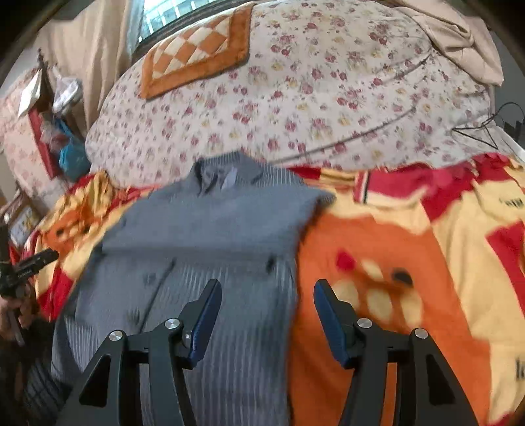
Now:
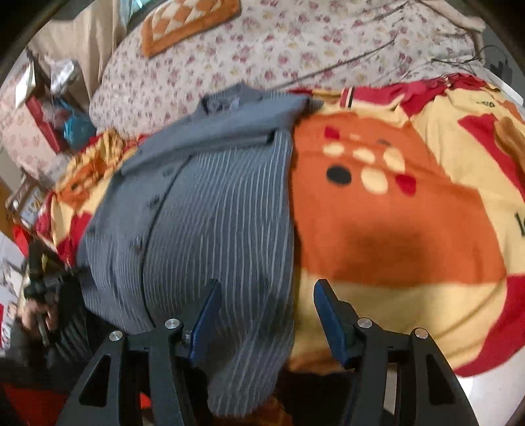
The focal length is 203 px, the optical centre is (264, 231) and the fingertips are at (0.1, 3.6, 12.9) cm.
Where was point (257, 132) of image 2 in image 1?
[254, 252]
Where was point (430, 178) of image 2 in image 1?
[445, 322]
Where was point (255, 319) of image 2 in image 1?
out of view
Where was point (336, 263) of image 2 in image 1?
out of view
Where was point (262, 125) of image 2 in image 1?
[262, 246]
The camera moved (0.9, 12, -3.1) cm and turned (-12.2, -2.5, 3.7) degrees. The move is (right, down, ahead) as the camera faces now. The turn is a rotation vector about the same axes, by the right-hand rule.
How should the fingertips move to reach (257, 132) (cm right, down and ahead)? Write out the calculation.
Match in image 1: (254, 252)
Lens distortion: too large to triangulate
Depth: about 27.0 cm
Right of the camera: about -1.0 cm
Down from the camera: about -14.5 cm
Offset = (right, down, depth) - fingertips = (-1.0, -14.5, 27.0) - (0.1, 3.6, 12.9) = (-1.1, -18.1, 14.1) cm
Between the fingers? no
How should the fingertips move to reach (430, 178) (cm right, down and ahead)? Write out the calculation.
Match in image 1: (445, 322)
Lens distortion: too large to triangulate
Depth: about 17.3 cm
Right of the camera: about 19.5 cm
Down from the camera: about -6.3 cm
Offset = (right, down, depth) - fingertips = (19.5, -6.3, 17.3) - (0.1, 3.6, 12.9) = (19.4, -9.9, 4.4) cm
Between the fingers? no
